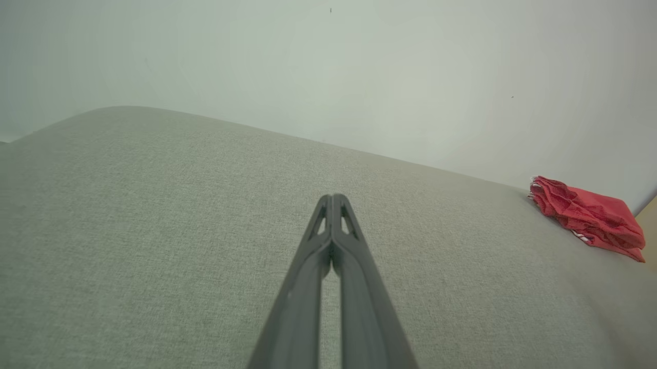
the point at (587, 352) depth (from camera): 21.5 cm
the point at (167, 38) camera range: 55.0 cm
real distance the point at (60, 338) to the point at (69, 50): 73.6 cm
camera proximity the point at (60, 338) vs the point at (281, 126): The point at (60, 338)
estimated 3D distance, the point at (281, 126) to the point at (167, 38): 31.7 cm
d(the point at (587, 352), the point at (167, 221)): 40.7 cm
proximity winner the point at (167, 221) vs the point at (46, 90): The point at (167, 221)
